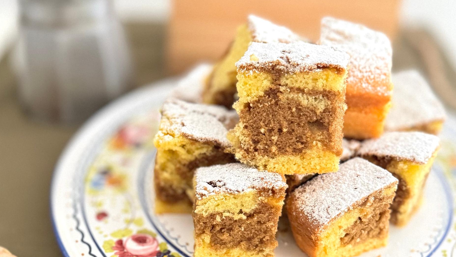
Could you check which is nearer to the camera, the wooden box near <274, 0> or the square cake slice near <290, 107>? Answer in a sentence.

Between the wooden box near <274, 0> and the square cake slice near <290, 107>, the one closer to the camera is the square cake slice.

I want to know how far the spot at pixel <95, 44> is from the camera. Answer in a sentence.

In camera coordinates, the spot at pixel <95, 44> has a depth of 62.2 cm.

From where the camera stands, is the spot at pixel <185, 129> or the spot at pixel <39, 56> closer? Answer in a sentence.

Weighing the spot at pixel <185, 129> against the spot at pixel <39, 56> for camera distance, the nearer is the spot at pixel <185, 129>.

